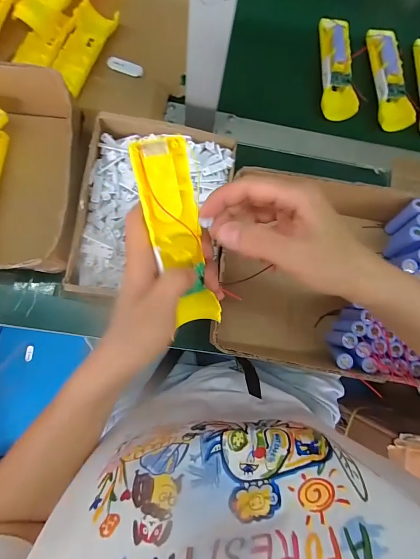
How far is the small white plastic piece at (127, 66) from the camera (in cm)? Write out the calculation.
Edges: (106, 60), (143, 73)
Real span ≈ 5.6 cm
Span in the image = √((143 − 106)² + (73 − 60)²) = 39 px
Focal length ≈ 320 px
Depth = focal length × real span / span in the image = 320 × 5.6 / 39 = 45.9 cm
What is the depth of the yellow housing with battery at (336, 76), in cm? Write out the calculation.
Edges: (337, 19), (340, 121)
Real span ≈ 15.3 cm
Span in the image = √((340 − 337)² + (121 − 19)²) = 102 px
Depth = focal length × real span / span in the image = 320 × 15.3 / 102 = 48.0 cm
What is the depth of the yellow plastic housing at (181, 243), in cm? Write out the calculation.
Edges: (155, 135), (193, 321)
Real span ≈ 15.6 cm
Span in the image = √((193 − 155)² + (321 − 135)²) = 190 px
Depth = focal length × real span / span in the image = 320 × 15.6 / 190 = 26.3 cm
